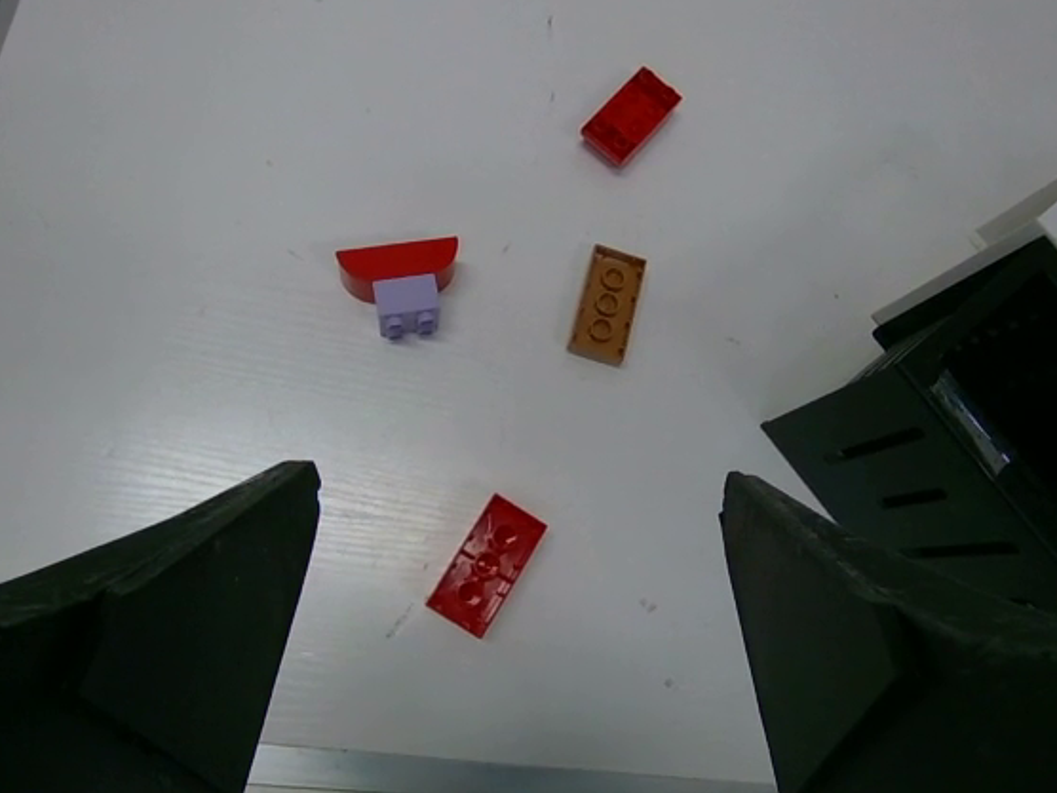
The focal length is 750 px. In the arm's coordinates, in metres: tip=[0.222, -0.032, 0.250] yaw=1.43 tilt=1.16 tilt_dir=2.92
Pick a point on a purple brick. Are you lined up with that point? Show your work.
Purple brick: at (407, 303)
Going straight down, the gripper lands at: (443, 559)
Offset right in the image ≈ -0.026 m
Offset up in the image ≈ 0.125 m
Image right, in the arm's axes = (cos(yaw), sin(yaw)) = (cos(1.43), sin(1.43)) = (0.140, 0.990)
Image up, in the arm's axes = (-sin(yaw), cos(yaw)) = (-0.990, 0.140)
Move = offset right × image right + offset up × image up = -0.026 × (0.140, 0.990) + 0.125 × (-0.990, 0.140) = (-0.127, -0.008) m
New position = tip + move = (0.222, -0.032) + (-0.127, -0.008) = (0.095, -0.040) m
Distance to move = √((-0.127)² + (-0.008)²) = 0.127 m
Lined up (within 0.02 m)? 0.127 ≥ 0.02, so no
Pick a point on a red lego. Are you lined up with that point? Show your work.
Red lego: at (472, 592)
Going straight down, the gripper lands at: (443, 559)
Offset right in the image ≈ 0.013 m
Offset up in the image ≈ -0.016 m
Image right, in the arm's axes = (cos(yaw), sin(yaw)) = (cos(1.43), sin(1.43)) = (0.140, 0.990)
Image up, in the arm's axes = (-sin(yaw), cos(yaw)) = (-0.990, 0.140)
Move = offset right × image right + offset up × image up = 0.013 × (0.140, 0.990) + (-0.016) × (-0.990, 0.140) = (0.018, 0.011) m
New position = tip + move = (0.222, -0.032) + (0.018, 0.011) = (0.240, -0.021) m
Distance to move = √(0.018² + 0.011²) = 0.021 m
Lined up (within 0.02 m)? 0.021 ≥ 0.02, so no
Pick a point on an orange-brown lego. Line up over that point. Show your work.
Orange-brown lego: at (614, 274)
Going straight down, the gripper lands at: (443, 559)
Offset right in the image ≈ 0.088 m
Offset up in the image ≈ 0.160 m
Image right, in the arm's axes = (cos(yaw), sin(yaw)) = (cos(1.43), sin(1.43)) = (0.140, 0.990)
Image up, in the arm's axes = (-sin(yaw), cos(yaw)) = (-0.990, 0.140)
Move = offset right × image right + offset up × image up = 0.088 × (0.140, 0.990) + 0.160 × (-0.990, 0.140) = (-0.146, 0.110) m
New position = tip + move = (0.222, -0.032) + (-0.146, 0.110) = (0.076, 0.078) m
Distance to move = √((-0.146)² + 0.110²) = 0.183 m
Lined up already (within 0.02 m)? 0.183 ≥ 0.02, so no
